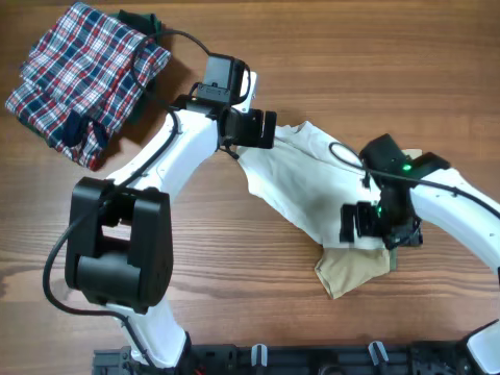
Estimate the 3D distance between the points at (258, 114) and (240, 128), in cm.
5.5
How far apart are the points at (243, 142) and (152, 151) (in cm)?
29.3
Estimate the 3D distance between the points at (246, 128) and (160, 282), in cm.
37.5
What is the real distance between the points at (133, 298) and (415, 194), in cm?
34.8
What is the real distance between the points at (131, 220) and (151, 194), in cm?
5.4
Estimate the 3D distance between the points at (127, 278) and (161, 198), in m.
0.088
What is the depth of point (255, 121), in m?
0.817
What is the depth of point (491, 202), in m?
0.527
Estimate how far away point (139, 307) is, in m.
0.497
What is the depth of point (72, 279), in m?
0.482
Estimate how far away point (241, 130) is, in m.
0.787
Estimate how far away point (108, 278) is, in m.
0.477
